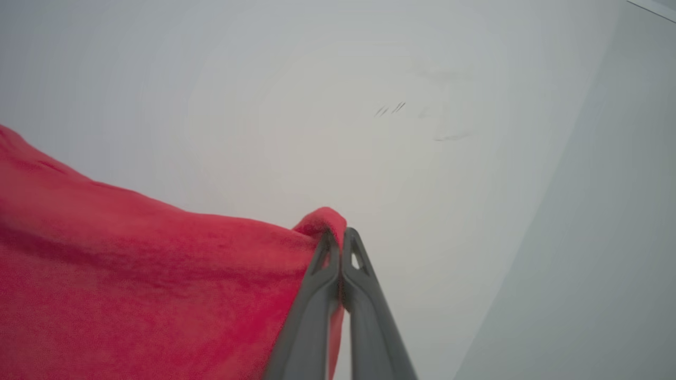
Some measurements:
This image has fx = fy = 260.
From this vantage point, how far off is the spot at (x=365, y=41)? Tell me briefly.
The depth of the spot at (x=365, y=41) is 389 mm.

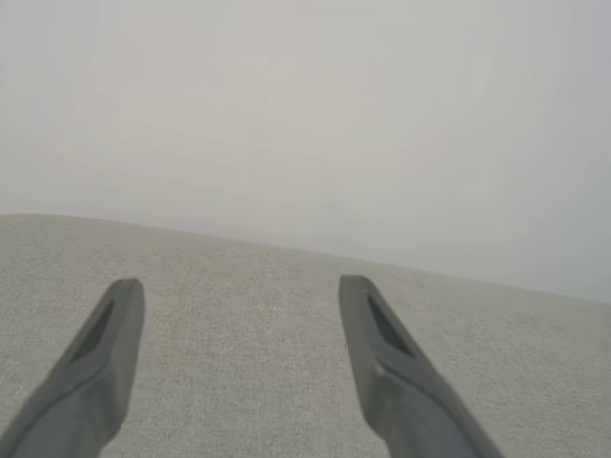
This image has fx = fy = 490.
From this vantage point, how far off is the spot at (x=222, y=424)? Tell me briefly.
The depth of the spot at (x=222, y=424) is 277 mm.

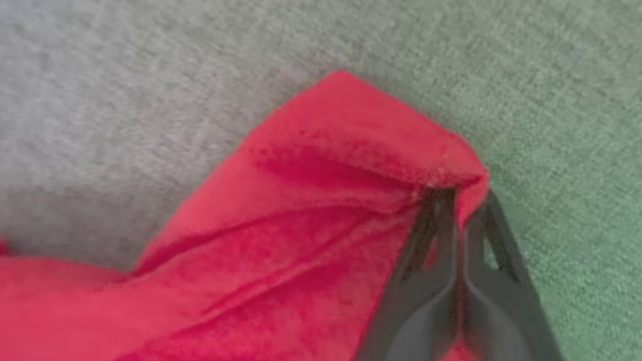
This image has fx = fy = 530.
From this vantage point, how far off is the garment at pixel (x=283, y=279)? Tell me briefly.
The depth of the garment at pixel (x=283, y=279) is 102 mm.

